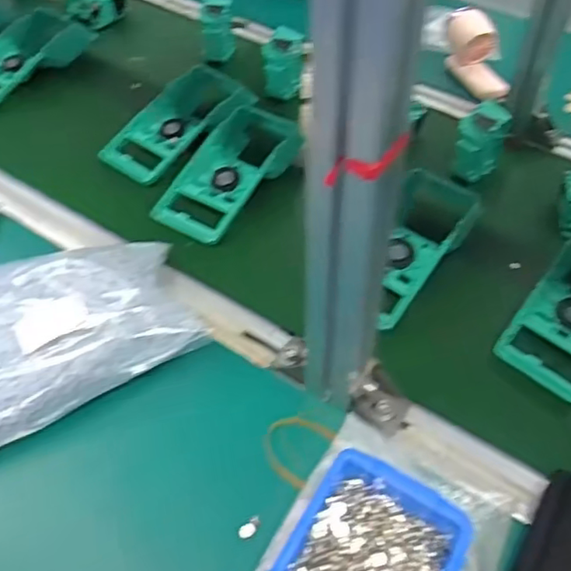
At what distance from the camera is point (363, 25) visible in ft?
0.789

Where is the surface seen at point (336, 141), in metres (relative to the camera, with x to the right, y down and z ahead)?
(0.026, -0.073, 0.296)

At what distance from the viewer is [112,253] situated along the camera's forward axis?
22.13 inches

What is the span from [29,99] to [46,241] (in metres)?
0.261

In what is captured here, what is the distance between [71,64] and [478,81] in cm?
56.2

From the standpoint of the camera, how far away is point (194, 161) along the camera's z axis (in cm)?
67.1

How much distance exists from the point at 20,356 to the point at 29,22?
21.80 inches

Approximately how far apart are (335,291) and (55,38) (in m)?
0.649

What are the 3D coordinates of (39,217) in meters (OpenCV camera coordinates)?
(-0.255, -0.074, 0.646)

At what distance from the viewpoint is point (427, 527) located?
16.26 inches

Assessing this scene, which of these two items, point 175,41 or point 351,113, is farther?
point 175,41

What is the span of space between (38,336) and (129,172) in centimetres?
25.4

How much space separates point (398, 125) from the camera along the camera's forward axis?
0.949 feet

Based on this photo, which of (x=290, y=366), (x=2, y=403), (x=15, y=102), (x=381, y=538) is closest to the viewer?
(x=381, y=538)

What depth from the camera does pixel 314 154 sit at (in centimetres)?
31.2

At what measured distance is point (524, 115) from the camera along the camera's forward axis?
691 mm

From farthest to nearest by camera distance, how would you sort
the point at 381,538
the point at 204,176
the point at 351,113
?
the point at 204,176, the point at 381,538, the point at 351,113

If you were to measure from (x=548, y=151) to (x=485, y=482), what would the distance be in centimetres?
44.3

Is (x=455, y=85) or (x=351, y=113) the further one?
(x=455, y=85)

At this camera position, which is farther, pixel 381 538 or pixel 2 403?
pixel 2 403

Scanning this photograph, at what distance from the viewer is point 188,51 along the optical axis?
34.26 inches

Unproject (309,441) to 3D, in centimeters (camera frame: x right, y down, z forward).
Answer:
(2.0, 12.0, 48.4)

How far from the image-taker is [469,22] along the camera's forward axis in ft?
2.468
